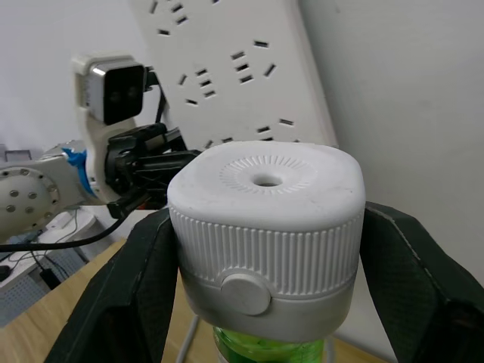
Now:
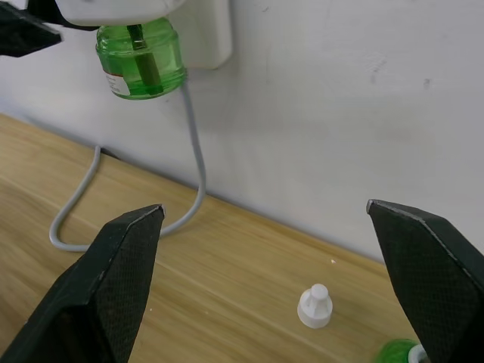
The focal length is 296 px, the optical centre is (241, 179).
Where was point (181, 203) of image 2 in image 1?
hidden
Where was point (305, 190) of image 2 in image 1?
hidden
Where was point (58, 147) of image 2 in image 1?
hidden
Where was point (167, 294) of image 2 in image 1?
out of view
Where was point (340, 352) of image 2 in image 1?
out of view
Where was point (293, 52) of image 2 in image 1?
[406, 204]
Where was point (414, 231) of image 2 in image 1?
on the gripper
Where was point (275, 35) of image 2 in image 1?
[385, 189]
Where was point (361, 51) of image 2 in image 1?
out of view
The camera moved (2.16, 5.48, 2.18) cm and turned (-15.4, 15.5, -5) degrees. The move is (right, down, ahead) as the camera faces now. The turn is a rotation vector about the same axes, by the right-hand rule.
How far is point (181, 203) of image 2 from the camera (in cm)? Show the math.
Match in image 1: hidden, so can't triangulate
Estimated depth ≈ 33.8 cm
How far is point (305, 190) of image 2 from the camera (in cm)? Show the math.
Match in image 1: hidden, so can't triangulate
Estimated depth ≈ 28.3 cm
